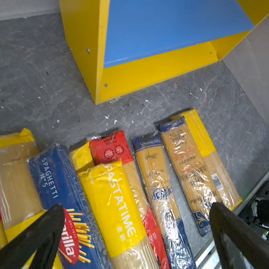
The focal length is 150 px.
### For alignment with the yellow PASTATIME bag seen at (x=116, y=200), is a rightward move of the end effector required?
no

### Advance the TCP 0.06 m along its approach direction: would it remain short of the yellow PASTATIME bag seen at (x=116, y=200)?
yes

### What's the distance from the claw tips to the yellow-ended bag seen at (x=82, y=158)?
about 0.250 m

